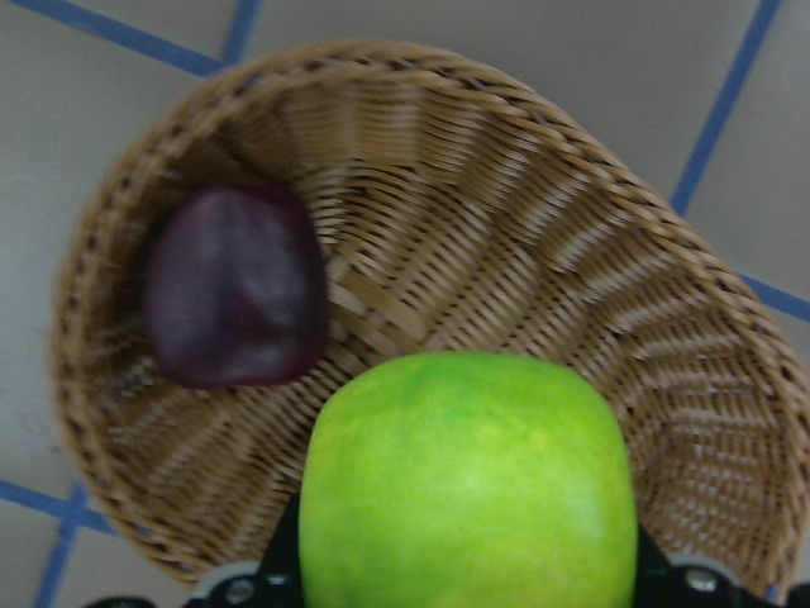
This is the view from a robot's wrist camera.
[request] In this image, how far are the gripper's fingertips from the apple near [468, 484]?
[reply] 4.0 centimetres
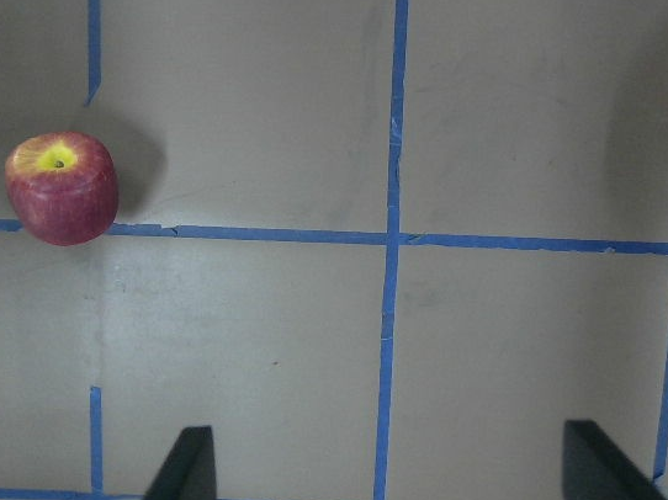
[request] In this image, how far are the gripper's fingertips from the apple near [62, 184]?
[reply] 33.6 centimetres
